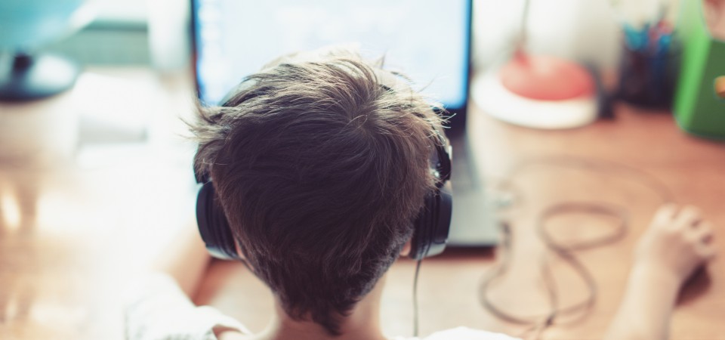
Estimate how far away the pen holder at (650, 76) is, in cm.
118.7
